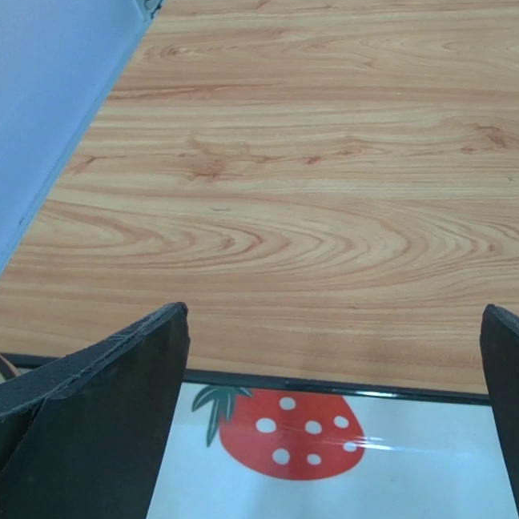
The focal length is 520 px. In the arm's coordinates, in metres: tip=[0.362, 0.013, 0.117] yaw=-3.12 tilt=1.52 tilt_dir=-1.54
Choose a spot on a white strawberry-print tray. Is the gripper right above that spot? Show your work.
White strawberry-print tray: pixel (323, 465)
Going straight down, the gripper lands at: (365, 432)
Gap right in the picture ≈ -0.019 m
Gap up in the picture ≈ -0.013 m
Picture right, in the arm's axes = (cos(yaw), sin(yaw)) = (cos(-3.12), sin(-3.12)) = (-1.000, -0.022)
Picture up, in the arm's axes = (-sin(yaw), cos(yaw)) = (0.022, -1.000)
Move = gap right × picture right + gap up × picture up = -0.019 × (-1.000, -0.022) + (-0.013) × (0.022, -1.000) = (0.019, 0.013) m
New position = tip + move = (0.362, 0.013) + (0.019, 0.013) = (0.381, 0.026) m
Length of the move = √(0.019² + 0.013²) = 0.023 m
Lined up (within 0.02 m)? 0.023 ≥ 0.02, so no
